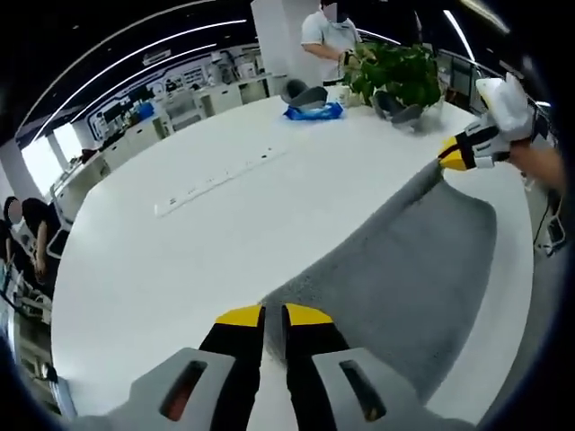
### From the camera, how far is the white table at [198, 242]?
Approx. 24.0 cm

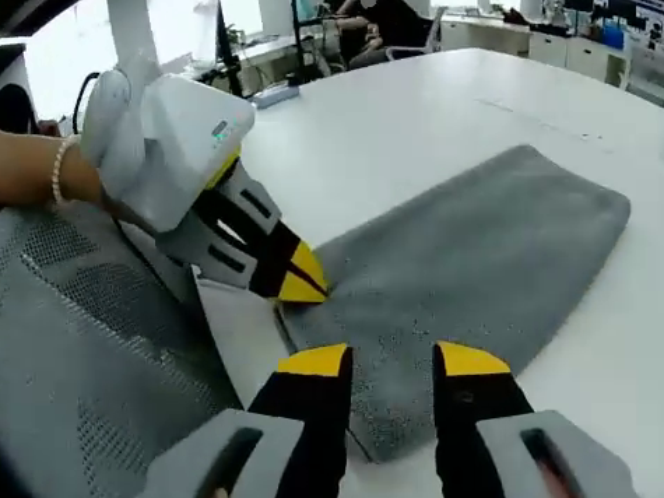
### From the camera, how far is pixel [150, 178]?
Approx. 10.8 cm

